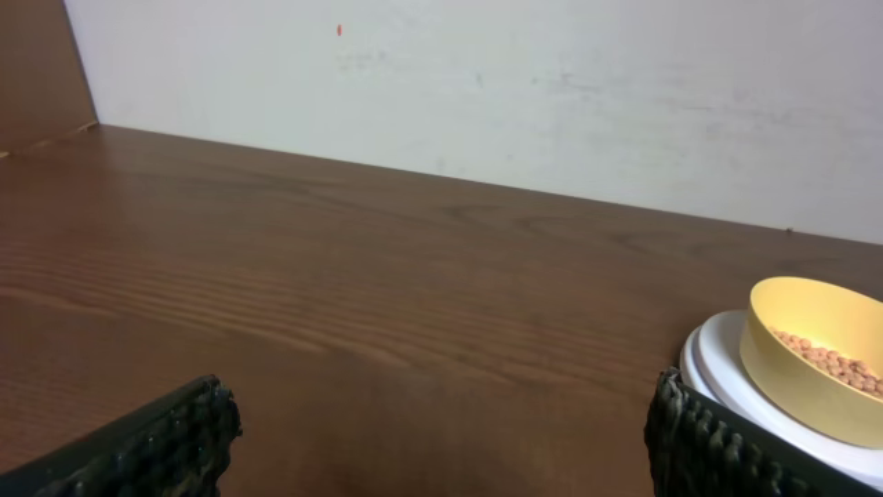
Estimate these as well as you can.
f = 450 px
Query: How far does the TCP still need to travel forward to reach the level of the white scale at x=712, y=370?
A) 36 centimetres
B) 78 centimetres
C) 17 centimetres
D) 171 centimetres
Result: C
Query: Is the pale yellow bowl at x=807, y=308 at a distance of less than 60 centimetres from the tips of the gripper fingers?
A) No
B) Yes
Result: B
Query: How far do the fingertips need to slide left or right to match up with the white scale at x=712, y=370?
A) right by 18 centimetres
B) left by 18 centimetres
Result: A
